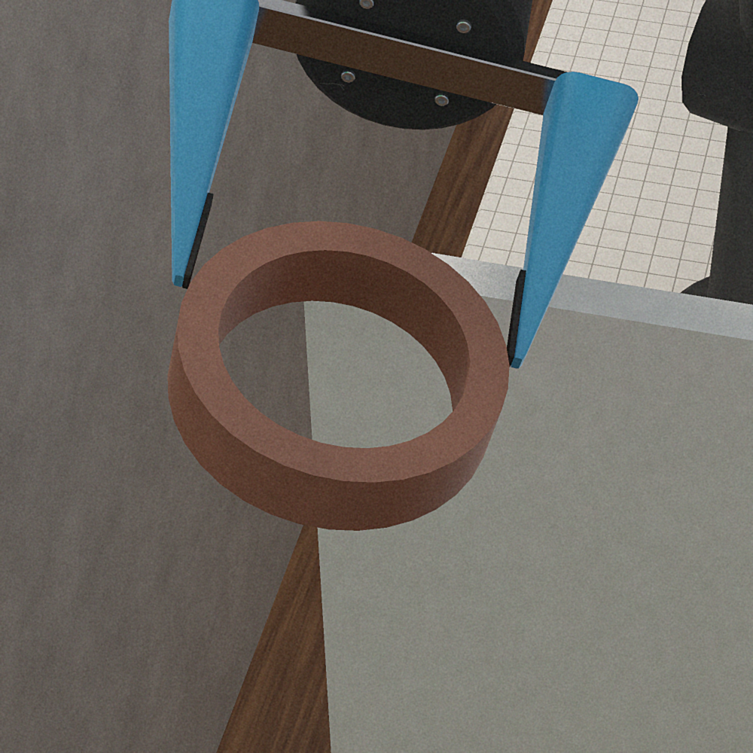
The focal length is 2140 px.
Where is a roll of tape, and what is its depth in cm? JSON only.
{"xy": [306, 464], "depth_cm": 60.3}
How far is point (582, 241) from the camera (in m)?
1.170
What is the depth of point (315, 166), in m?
1.790
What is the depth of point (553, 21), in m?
1.315
